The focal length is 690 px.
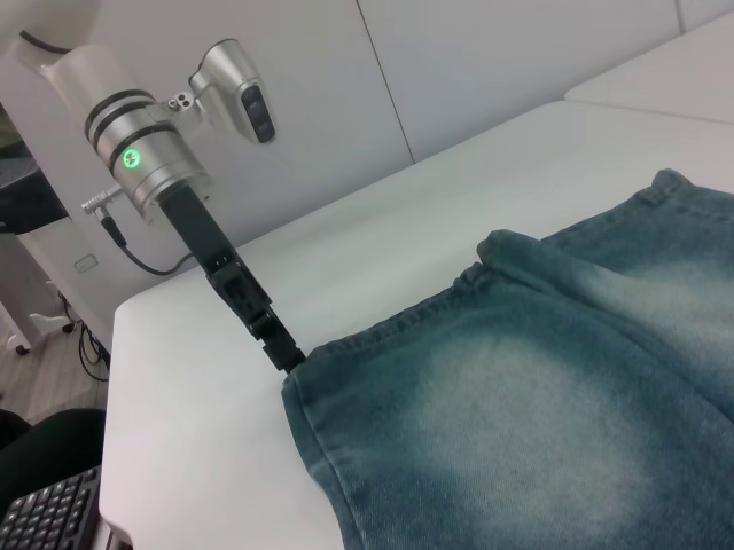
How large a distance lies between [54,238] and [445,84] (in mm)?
1145

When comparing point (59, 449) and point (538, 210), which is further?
point (59, 449)

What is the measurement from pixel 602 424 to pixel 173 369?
0.383 m

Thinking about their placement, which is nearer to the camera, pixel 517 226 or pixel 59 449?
pixel 517 226

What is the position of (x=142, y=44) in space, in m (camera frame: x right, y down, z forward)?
(-0.247, -0.248, 0.747)

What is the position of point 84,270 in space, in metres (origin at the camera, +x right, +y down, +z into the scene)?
(-0.698, -0.014, 1.684)

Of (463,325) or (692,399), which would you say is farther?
(463,325)

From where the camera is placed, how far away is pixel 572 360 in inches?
15.99

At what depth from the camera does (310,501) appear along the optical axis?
389 mm

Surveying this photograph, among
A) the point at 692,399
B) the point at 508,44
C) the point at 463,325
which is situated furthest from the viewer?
the point at 508,44

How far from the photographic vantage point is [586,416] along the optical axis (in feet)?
1.199

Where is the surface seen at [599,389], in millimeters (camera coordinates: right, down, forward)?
(122, 61, 378)

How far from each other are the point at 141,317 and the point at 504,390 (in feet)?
1.523

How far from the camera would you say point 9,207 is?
1529mm

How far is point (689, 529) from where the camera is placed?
288mm

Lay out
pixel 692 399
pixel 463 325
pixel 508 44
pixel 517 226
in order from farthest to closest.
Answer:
1. pixel 508 44
2. pixel 517 226
3. pixel 463 325
4. pixel 692 399

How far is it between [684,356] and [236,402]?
0.305 metres

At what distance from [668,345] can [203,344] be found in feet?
1.304

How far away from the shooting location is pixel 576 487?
1.080 feet

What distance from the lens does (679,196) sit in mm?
532

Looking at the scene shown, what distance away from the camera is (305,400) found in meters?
0.480

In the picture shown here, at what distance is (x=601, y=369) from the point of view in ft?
1.276

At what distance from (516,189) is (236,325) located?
296 millimetres
